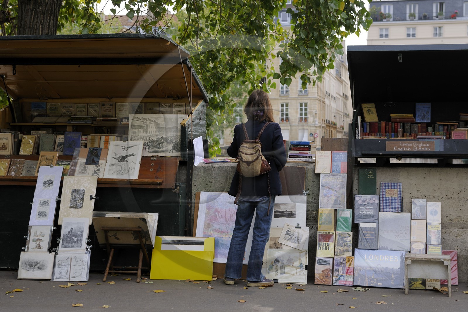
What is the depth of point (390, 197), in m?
6.625
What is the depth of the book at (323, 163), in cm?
688.1
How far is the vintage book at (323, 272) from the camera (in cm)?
664.5
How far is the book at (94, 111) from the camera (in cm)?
778.8
